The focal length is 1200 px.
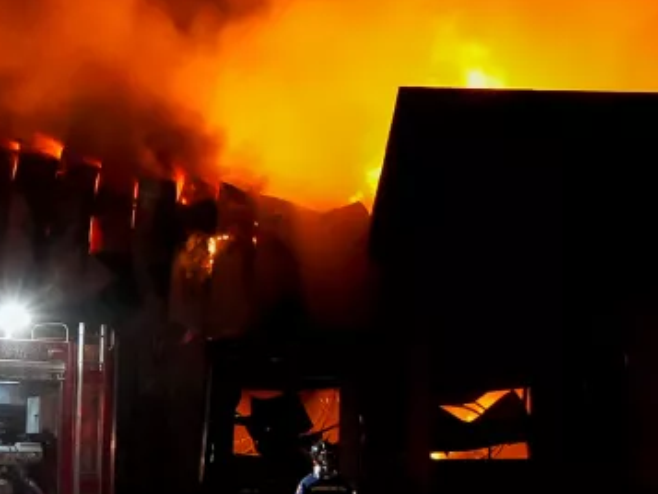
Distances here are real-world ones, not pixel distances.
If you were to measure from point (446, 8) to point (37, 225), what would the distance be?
29.3 feet

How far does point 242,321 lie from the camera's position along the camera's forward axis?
47.0 feet

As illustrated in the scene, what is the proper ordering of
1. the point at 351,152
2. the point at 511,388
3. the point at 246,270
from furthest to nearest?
1. the point at 351,152
2. the point at 246,270
3. the point at 511,388

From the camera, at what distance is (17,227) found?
15.1 metres

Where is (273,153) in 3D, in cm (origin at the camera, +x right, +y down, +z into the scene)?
(-94, -158, 2033)

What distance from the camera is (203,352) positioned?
44.3 ft

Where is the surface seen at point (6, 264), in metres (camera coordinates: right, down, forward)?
(-4.00, 0.22, 14.84)

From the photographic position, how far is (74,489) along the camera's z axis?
10737mm

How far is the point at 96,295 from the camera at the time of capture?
46.5 ft

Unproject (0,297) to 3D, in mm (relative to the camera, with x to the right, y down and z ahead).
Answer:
(-2916, 449, 10635)

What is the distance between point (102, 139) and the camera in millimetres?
19792

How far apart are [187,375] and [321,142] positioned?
303 inches

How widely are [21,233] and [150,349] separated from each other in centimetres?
284

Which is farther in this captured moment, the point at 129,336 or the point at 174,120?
the point at 174,120

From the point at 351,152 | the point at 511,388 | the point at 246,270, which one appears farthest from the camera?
the point at 351,152

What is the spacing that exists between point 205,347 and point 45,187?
3512 millimetres

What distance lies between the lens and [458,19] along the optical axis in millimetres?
20738

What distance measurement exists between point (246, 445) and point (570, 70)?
372 inches

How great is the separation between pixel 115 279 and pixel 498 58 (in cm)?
865

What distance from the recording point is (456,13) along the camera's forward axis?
2078cm

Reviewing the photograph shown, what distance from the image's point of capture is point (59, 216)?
50.6 feet

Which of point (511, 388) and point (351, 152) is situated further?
point (351, 152)

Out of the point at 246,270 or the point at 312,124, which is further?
the point at 312,124
